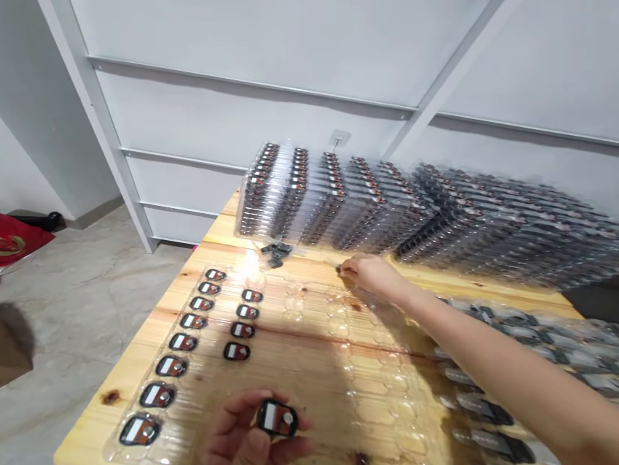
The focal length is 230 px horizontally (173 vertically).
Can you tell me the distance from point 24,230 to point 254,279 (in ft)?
4.843

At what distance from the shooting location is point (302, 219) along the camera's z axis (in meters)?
0.459

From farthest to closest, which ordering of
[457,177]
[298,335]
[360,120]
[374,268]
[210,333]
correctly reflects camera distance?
[360,120] > [457,177] > [374,268] > [298,335] > [210,333]

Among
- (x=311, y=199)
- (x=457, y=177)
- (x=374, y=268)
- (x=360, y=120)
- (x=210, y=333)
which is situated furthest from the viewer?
(x=360, y=120)

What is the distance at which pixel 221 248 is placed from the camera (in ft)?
1.443

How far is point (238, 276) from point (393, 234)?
1.033ft

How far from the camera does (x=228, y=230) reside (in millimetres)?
506

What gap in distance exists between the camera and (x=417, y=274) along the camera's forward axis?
21.79 inches

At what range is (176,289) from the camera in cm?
33.6

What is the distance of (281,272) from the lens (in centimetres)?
43.1

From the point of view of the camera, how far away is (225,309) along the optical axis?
32.8cm

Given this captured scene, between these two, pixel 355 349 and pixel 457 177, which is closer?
pixel 355 349

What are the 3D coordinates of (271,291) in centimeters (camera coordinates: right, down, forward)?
(-6.6, 13.3, 38.6)

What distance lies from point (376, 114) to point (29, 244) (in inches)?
69.32

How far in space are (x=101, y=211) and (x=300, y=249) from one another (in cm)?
150.7

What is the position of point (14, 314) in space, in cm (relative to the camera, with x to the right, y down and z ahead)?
(-128.5, 48.0, 75.7)

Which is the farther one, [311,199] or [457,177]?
[457,177]

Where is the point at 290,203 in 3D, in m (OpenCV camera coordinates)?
(-0.037, -0.069, 0.431)

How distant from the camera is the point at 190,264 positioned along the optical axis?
0.384m

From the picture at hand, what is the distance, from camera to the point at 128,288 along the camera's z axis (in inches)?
39.34

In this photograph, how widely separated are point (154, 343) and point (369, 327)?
32.1cm

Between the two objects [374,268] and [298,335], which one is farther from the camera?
[374,268]

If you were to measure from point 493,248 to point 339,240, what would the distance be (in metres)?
0.270
